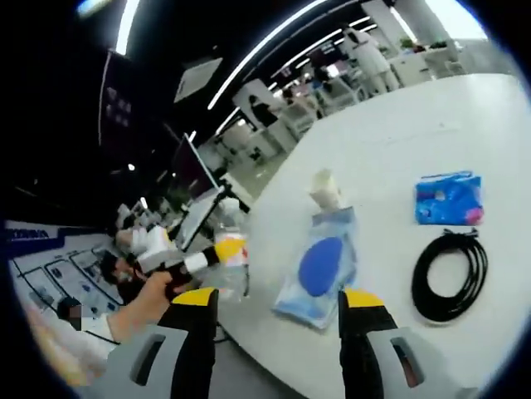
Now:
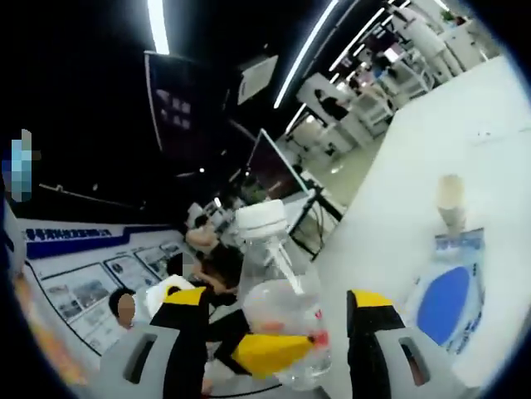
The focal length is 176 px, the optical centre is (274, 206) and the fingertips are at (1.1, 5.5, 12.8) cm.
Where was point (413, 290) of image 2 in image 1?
[296, 258]
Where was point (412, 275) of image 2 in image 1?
[297, 247]
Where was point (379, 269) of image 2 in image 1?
[272, 246]
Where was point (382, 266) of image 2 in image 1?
[274, 243]
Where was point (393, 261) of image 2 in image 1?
[283, 238]
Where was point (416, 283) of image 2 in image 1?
[298, 252]
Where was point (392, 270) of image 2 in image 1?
[282, 245]
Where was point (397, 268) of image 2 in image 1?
[285, 243]
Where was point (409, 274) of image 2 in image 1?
[295, 246]
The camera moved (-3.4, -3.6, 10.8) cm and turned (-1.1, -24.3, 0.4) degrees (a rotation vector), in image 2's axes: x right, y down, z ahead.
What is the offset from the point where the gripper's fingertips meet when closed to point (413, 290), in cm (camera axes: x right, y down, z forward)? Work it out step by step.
In image 1: (296, 258)
Lens distortion: too large to triangulate
Estimated depth ≈ 18.6 cm
Right of the camera ≈ 21.8 cm
Down from the camera ≈ 13.1 cm
Offset = (right, down, depth) - fingertips = (21.8, 13.1, 18.6) - (1.1, 5.5, 12.8) = (20.7, 7.6, 5.8) cm
Would closing now pinch that exact spot? no
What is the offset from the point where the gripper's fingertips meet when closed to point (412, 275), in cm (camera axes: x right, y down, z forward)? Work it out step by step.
In image 1: (297, 247)
Lens distortion: too large to triangulate
Estimated depth ≈ 20.7 cm
Right of the camera ≈ 23.0 cm
Down from the camera ≈ 11.4 cm
Offset = (right, down, depth) - fingertips = (23.0, 11.4, 20.7) - (1.1, 5.5, 12.8) = (21.9, 5.9, 7.9) cm
Would closing now pinch that exact spot? no
